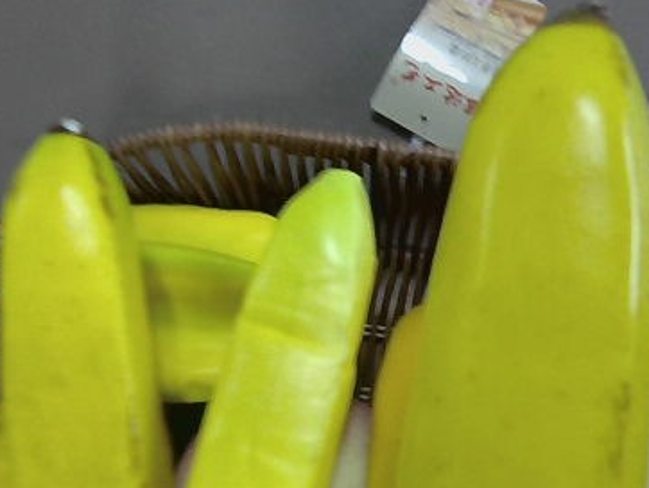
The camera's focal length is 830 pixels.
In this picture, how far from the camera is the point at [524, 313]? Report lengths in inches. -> It's 5 in away.
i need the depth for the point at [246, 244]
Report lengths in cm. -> I'd estimate 28 cm.
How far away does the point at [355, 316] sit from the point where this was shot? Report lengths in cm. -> Its depth is about 24 cm.
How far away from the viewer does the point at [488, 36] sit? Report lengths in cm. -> Maybe 32 cm.
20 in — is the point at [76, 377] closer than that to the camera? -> yes
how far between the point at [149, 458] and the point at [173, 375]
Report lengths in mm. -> 42 mm
